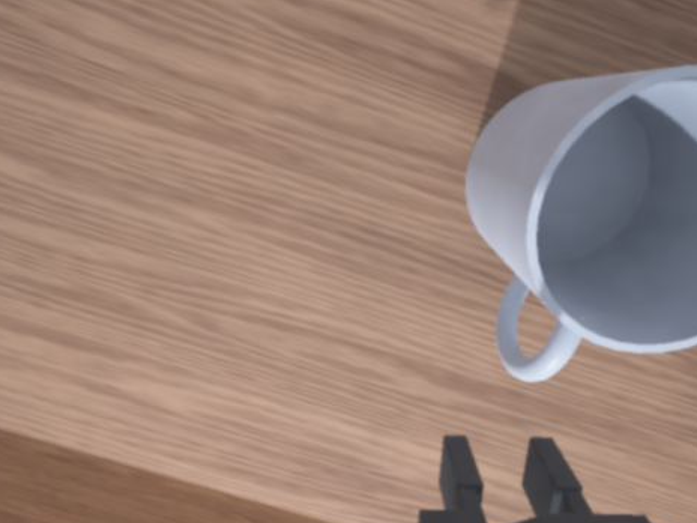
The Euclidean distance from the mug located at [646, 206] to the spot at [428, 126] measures 112 millimetres.
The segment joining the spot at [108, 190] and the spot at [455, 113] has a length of 179 millimetres.
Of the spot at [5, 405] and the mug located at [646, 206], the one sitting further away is the spot at [5, 405].
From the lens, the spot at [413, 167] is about 259 millimetres away.
